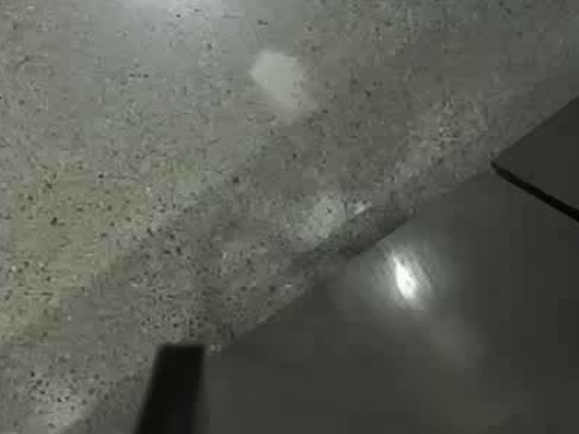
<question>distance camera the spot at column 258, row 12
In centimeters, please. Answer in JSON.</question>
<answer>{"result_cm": 134.3}</answer>
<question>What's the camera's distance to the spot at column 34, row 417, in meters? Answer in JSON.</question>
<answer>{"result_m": 1.431}</answer>
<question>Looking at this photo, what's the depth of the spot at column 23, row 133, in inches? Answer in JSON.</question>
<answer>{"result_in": 53.7}</answer>
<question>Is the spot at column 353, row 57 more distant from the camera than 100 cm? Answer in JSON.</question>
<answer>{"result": true}</answer>
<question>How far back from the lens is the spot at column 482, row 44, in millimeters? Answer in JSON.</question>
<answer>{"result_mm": 1358}</answer>
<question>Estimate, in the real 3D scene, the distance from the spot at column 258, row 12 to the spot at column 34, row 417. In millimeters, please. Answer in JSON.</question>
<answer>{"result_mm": 618}</answer>
